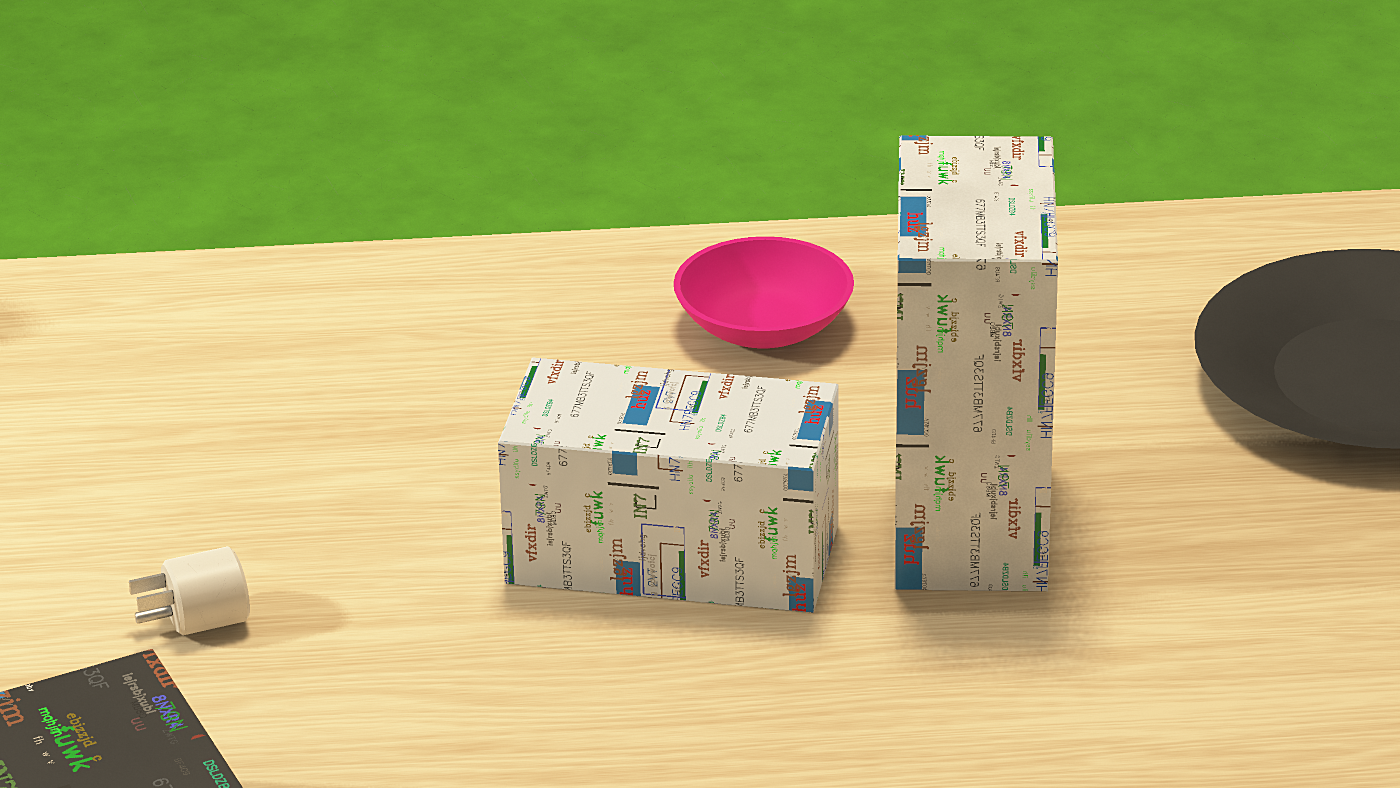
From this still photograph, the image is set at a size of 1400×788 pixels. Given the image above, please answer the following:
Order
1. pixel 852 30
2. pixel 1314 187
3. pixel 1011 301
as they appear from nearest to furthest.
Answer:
pixel 1011 301
pixel 1314 187
pixel 852 30

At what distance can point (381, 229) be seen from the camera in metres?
3.75

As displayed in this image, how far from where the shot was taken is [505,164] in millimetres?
3835

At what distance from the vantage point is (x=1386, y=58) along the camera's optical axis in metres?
3.97

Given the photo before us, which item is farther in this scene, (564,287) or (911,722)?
(564,287)

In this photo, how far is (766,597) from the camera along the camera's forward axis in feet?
6.07

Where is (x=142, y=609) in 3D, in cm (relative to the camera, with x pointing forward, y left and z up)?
(182.9, 22.5, -8.7)

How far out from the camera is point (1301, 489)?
1.92 m

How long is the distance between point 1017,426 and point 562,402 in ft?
0.62

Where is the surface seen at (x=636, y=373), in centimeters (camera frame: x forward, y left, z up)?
(187.2, 2.6, 0.8)

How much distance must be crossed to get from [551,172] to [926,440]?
6.641 ft

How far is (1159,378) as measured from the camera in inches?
78.48

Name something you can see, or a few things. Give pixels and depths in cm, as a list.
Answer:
- bowl (763, 290): 205.2 cm

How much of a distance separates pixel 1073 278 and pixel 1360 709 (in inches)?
13.41

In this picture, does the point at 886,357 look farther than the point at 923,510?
Yes

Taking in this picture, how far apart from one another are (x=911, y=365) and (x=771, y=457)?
69 mm

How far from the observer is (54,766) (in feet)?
5.48

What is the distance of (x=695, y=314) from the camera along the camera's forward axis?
78.82 inches
